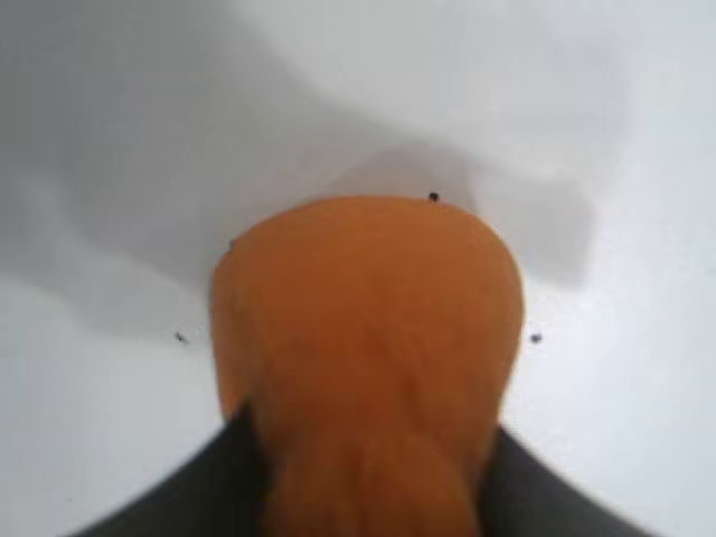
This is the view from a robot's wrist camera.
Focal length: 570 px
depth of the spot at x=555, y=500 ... 7.3 cm
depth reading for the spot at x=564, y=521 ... 6.7 cm
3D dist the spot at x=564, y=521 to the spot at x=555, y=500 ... 0.6 cm
